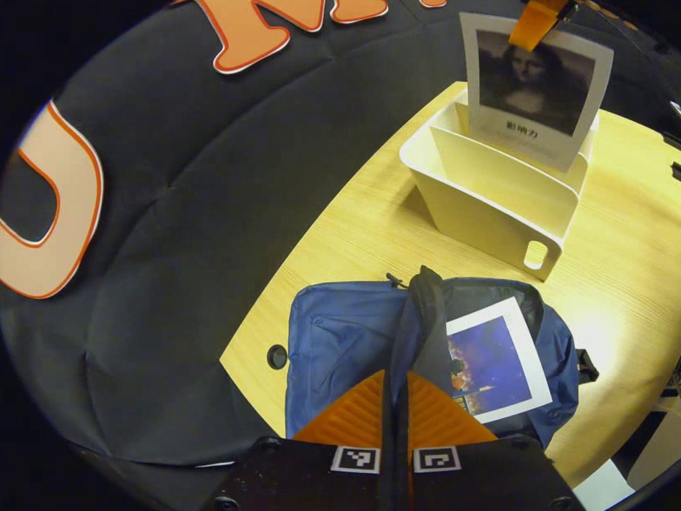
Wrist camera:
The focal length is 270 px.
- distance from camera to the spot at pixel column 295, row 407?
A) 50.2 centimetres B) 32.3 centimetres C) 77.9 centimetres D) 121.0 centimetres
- B) 32.3 centimetres
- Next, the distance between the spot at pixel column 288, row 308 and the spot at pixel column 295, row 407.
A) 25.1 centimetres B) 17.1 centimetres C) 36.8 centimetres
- A) 25.1 centimetres
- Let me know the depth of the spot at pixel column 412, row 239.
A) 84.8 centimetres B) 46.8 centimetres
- B) 46.8 centimetres
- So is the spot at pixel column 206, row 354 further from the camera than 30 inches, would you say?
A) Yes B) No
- B) No
